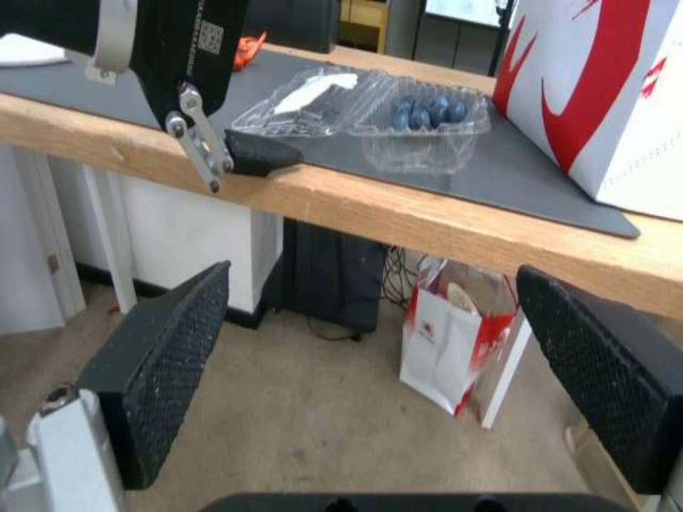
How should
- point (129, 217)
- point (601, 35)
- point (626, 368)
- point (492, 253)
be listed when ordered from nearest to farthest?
1. point (626, 368)
2. point (492, 253)
3. point (601, 35)
4. point (129, 217)

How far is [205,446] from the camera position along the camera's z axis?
99.4 cm

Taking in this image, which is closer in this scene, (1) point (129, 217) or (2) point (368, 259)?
(1) point (129, 217)

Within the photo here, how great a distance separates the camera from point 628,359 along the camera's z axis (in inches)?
3.01

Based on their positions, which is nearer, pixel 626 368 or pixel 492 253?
pixel 626 368

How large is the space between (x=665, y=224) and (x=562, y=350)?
0.30 metres

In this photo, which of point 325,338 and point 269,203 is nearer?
point 269,203

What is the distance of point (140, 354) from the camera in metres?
0.08

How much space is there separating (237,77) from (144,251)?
102.2 centimetres

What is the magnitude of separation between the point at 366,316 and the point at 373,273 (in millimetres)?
162

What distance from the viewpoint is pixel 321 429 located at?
1085 mm

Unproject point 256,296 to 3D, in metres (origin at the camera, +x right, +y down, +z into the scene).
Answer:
(-0.323, 0.104, 1.301)

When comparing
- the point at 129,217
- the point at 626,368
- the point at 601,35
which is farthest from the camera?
the point at 129,217

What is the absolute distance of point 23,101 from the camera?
0.960 ft

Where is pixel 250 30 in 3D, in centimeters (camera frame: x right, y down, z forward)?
(-19.0, -35.9, 71.3)

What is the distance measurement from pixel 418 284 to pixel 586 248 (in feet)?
2.85

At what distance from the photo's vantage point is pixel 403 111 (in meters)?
0.36

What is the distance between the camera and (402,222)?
249mm

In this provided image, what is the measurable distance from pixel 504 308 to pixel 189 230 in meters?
1.09

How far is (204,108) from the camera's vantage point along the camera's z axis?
18.9 cm

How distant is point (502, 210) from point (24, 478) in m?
0.28

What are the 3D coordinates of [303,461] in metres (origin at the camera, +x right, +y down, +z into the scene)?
(-0.113, 0.440, 1.008)

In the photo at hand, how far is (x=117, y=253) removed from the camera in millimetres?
1211
